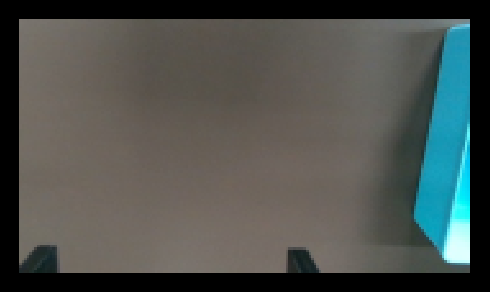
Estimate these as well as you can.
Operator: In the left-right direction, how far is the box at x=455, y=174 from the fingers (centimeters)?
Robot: Looks like 30.9 centimetres to the right.
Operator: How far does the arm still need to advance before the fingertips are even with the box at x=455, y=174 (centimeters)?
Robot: 28.2 centimetres in the pointing direction.
